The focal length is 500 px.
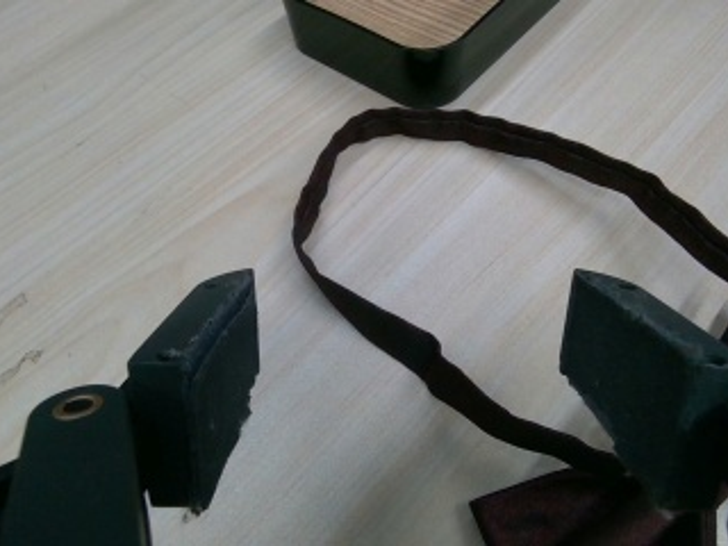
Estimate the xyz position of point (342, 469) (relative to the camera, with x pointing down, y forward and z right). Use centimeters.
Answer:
(5.9, 14.7, -0.6)

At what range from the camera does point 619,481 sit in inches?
5.16

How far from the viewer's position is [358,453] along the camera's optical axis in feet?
0.487

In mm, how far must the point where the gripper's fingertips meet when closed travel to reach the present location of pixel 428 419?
54

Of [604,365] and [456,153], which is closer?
[604,365]

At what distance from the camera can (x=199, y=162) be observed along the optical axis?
0.213m

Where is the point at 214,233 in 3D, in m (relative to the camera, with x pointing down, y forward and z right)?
(-0.016, 0.194, -0.058)

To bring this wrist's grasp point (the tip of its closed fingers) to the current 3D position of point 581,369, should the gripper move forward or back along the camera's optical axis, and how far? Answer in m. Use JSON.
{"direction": "back", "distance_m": 0.018}

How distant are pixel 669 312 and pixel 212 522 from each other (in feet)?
0.430

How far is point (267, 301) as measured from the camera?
17.6 cm

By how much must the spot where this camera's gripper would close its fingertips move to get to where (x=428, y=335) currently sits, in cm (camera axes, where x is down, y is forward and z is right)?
(1.3, 4.6, 1.0)

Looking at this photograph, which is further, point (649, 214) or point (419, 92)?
point (419, 92)

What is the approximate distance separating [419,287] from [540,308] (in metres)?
0.041

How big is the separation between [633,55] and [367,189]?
137 mm

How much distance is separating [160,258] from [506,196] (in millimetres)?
135

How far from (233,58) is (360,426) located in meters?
0.191

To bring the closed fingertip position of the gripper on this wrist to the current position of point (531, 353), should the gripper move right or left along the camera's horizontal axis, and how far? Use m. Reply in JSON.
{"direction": "right", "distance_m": 0.043}

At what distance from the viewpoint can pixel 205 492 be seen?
75 mm

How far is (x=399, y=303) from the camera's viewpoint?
0.171m

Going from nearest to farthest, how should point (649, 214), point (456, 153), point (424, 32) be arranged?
1. point (649, 214)
2. point (456, 153)
3. point (424, 32)

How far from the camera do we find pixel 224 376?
82 mm

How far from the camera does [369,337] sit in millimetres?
165

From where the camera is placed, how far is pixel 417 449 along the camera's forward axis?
147 mm

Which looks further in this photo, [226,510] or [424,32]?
[424,32]

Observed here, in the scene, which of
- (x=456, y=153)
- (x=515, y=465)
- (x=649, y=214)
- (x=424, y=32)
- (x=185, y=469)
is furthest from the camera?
(x=424, y=32)

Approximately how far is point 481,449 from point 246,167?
143 millimetres

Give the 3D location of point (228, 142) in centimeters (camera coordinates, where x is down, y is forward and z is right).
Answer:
(-5.7, 21.7, -5.9)
